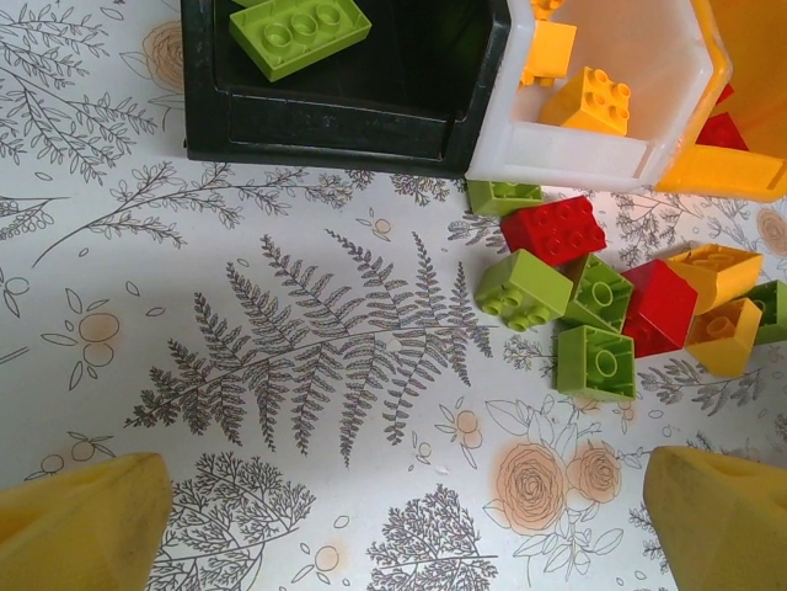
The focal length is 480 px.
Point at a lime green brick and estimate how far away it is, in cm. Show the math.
Pixel: (594, 356)
Edges: (557, 363), (633, 363)
Size in the image = 633 - 557 = 76 px
Actual size ≈ 3.8 cm
Distance = focal length * actual size / size in the image = 480 * 3.8 / 76 = 24.0 cm
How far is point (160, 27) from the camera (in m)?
0.22
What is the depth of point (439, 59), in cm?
22.3
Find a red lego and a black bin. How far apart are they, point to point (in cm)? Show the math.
Red lego: at (558, 230), depth ≈ 24.6 cm
Black bin: at (438, 74), depth ≈ 22.5 cm
Offset in the image plane ≈ 9.5 cm
Depth offset = 24.6 - 22.5 = 2.1 cm
Straight-line distance = sqrt(offset in the image plane^2 + depth offset^2) = sqrt(9.5^2 + 2.1^2) = 9.7 cm
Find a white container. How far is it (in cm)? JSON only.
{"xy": [646, 43], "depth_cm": 25.8}
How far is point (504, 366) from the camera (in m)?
0.23
